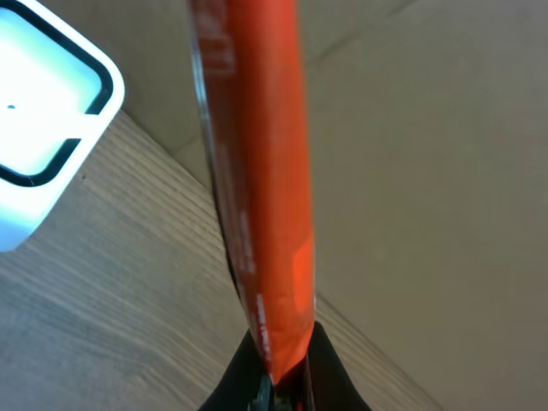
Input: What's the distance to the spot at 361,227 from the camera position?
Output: Approximately 34.2 centimeters.
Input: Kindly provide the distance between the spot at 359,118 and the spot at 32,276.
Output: Approximately 24.1 centimeters.
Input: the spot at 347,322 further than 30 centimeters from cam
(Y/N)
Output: Y.
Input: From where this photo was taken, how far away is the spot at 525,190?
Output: Approximately 25.4 centimeters.
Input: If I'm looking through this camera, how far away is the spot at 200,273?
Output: Approximately 32.9 centimeters.
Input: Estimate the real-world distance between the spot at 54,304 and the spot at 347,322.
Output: Approximately 32.5 centimeters.
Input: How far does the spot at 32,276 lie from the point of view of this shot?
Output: Approximately 24.3 centimeters.
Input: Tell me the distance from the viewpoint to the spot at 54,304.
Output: Approximately 24.7 centimeters.
